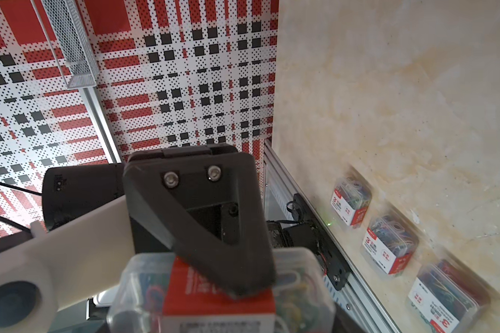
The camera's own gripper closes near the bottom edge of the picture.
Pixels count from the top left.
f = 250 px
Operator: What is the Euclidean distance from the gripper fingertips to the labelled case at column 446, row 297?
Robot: around 10.5 inches
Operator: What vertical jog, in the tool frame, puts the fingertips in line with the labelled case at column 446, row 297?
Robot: down: 4.5 inches
